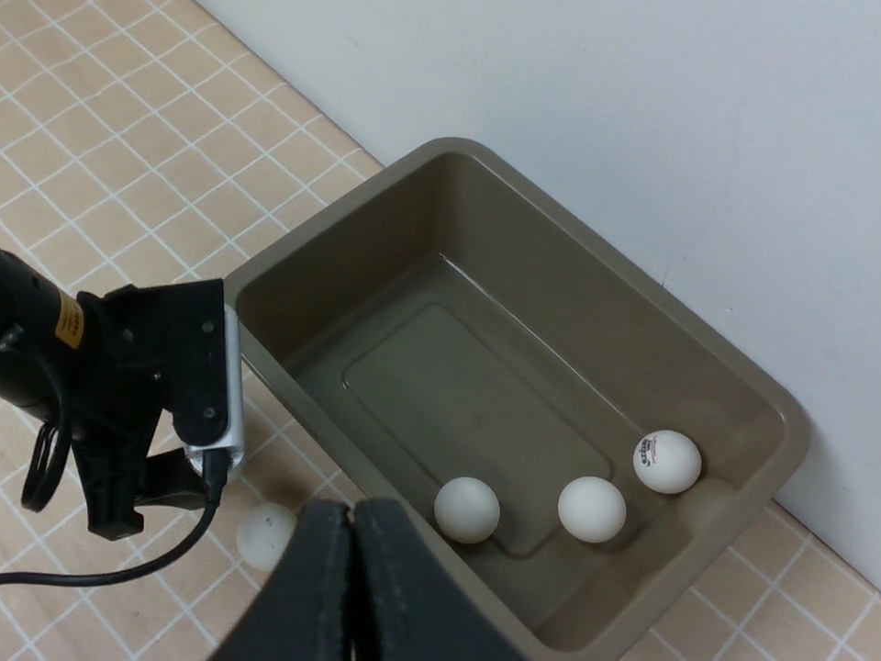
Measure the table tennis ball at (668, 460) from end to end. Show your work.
True size ≈ 3.9 cm
Endpoints: (645, 484), (689, 439)
Apparent size = sqrt((689 - 645)^2 + (484 - 439)^2) = 63 px
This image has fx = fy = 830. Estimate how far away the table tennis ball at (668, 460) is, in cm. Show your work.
Depth = focal length * true size / apparent size = 830 * 3.9 / 63 = 51.4 cm
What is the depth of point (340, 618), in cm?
8.6
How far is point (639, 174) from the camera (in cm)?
48.3
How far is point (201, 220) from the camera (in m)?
0.649
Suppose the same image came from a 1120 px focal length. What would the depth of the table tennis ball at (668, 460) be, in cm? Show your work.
Depth = focal length * true size / apparent size = 1120 * 3.9 / 63 = 69.3 cm
